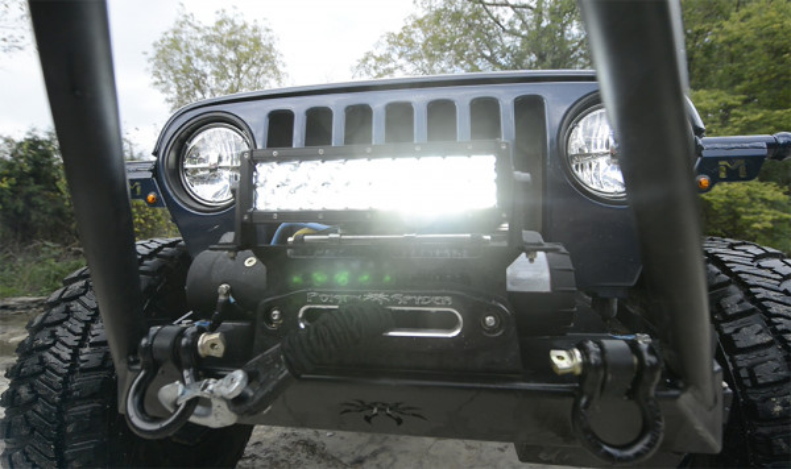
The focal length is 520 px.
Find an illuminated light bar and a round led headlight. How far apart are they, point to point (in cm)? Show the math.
Illuminated light bar: at (377, 186), depth ≈ 65.1 cm
Round led headlight: at (595, 156), depth ≈ 85.1 cm
Offset across the image ≈ 35.3 cm
Depth offset = 85.1 - 65.1 = 20.0 cm
Total distance = √(offset across the image² + depth offset²) = √(35.3² + 20.0²) = 40.6 cm
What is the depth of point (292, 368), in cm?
61.1
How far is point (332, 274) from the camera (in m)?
0.696
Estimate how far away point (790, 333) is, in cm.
76.6
